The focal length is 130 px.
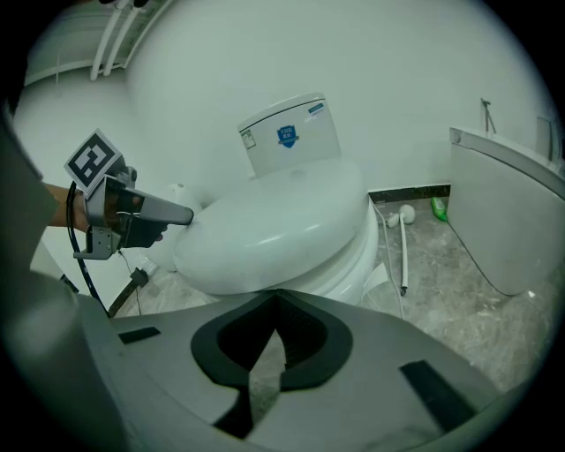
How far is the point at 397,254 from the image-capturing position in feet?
1.58

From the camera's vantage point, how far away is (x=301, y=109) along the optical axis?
340 mm

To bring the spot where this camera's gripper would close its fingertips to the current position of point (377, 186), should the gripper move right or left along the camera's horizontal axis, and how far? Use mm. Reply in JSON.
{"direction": "right", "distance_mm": 671}

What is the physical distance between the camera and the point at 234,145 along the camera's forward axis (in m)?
0.85

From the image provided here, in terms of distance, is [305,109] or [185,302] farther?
[185,302]

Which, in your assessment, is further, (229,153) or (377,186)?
(229,153)

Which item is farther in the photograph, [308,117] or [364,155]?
[364,155]

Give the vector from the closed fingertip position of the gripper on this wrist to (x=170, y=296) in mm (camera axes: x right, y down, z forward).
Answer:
(-718, 420, 599)

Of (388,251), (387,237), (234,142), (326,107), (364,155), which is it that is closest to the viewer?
(326,107)

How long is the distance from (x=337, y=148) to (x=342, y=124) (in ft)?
1.37

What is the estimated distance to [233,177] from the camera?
1.01m

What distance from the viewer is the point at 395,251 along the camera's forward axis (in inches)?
19.64

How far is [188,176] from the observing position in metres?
1.11

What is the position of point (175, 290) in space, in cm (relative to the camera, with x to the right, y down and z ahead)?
(-69.9, 44.0, 73.2)

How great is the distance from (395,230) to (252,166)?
77.9cm

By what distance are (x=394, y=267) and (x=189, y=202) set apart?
1355 millimetres

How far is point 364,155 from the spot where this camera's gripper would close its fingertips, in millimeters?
912

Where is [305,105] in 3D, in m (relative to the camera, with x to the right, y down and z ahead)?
(0.086, -0.381, 0.330)

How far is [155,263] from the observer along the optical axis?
0.76 metres

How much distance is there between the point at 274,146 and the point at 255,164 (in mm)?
104

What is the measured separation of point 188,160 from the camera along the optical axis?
3.296 ft

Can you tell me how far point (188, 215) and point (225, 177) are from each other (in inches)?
38.87

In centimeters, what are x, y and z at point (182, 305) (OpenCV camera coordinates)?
(-56.9, 47.0, 63.3)

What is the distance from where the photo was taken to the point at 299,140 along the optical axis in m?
0.40

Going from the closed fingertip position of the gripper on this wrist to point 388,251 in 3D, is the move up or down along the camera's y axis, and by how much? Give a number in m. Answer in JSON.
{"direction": "down", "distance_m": 0.058}

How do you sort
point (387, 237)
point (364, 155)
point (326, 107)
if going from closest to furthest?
point (326, 107) < point (387, 237) < point (364, 155)

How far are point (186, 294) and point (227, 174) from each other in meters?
0.92
